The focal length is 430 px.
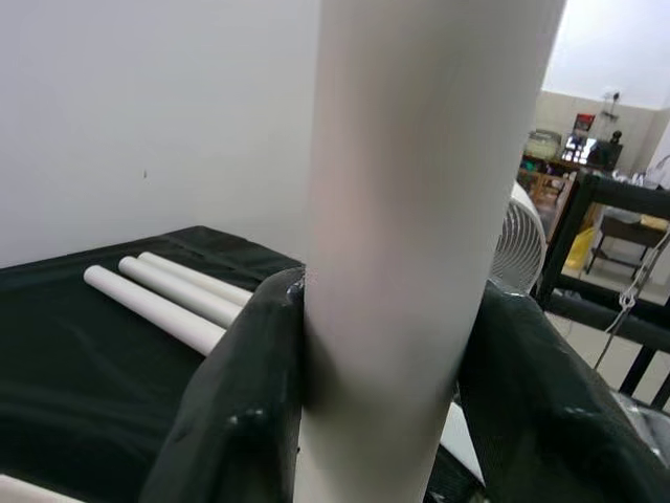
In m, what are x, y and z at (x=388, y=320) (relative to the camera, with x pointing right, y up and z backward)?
(0.007, -0.010, -0.064)

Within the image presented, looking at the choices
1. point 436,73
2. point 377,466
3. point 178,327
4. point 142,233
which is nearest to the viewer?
point 436,73

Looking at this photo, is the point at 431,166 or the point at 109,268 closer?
the point at 431,166

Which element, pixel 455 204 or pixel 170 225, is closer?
pixel 455 204

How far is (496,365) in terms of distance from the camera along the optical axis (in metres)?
0.066

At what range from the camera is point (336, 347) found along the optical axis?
0.069 meters

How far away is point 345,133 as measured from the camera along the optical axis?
58mm

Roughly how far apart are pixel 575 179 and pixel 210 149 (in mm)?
728

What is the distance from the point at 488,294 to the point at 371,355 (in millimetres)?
24

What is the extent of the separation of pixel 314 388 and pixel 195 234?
0.806m

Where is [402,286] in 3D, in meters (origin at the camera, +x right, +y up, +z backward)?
(0.009, -0.005, -0.062)

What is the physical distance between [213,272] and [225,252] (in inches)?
3.40

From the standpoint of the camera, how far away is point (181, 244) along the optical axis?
781mm

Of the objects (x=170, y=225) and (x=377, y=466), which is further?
(x=170, y=225)

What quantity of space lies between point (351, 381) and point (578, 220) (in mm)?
904

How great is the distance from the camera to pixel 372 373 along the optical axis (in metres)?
0.068

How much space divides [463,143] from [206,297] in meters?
0.544

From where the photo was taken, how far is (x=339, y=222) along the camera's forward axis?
0.061 meters

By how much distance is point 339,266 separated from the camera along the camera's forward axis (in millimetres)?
64

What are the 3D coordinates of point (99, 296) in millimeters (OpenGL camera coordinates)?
(-328, -61, -570)

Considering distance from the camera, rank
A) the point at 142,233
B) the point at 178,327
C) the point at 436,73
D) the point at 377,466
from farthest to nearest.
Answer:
the point at 142,233, the point at 178,327, the point at 377,466, the point at 436,73

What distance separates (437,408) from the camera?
0.076 meters

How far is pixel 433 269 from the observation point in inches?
2.42
